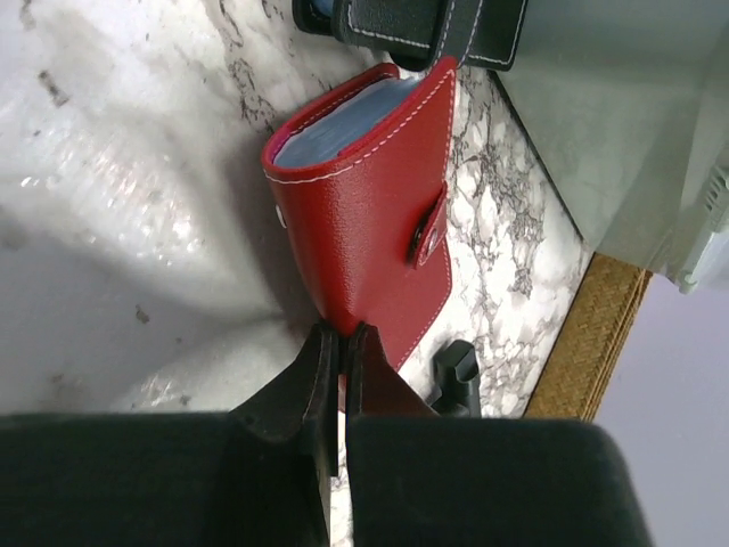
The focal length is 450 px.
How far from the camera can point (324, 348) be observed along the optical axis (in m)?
0.12

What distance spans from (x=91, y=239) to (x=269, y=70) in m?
0.06

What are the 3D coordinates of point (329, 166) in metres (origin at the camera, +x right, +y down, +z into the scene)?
(-0.009, -0.025, 0.100)

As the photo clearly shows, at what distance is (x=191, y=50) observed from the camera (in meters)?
0.10

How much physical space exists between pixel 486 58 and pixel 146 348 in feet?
0.50

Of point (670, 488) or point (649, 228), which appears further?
point (670, 488)

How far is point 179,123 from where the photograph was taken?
10.5 cm

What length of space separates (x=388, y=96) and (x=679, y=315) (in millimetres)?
959

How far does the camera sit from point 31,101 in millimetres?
82

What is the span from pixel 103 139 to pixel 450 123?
0.10 metres

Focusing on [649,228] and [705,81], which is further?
[649,228]

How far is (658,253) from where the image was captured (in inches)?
14.02

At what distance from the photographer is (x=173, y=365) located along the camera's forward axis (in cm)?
12.5

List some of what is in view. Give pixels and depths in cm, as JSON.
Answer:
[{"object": "red card holder", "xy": [375, 229], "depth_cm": 12.5}, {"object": "credit cards", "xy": [342, 115], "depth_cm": 12.4}]

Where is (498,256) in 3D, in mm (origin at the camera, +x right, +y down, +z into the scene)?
(89, -15, 305)

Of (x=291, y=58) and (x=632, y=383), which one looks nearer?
(x=291, y=58)

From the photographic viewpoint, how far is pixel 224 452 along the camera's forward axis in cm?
3.5

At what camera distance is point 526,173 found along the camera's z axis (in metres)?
0.30
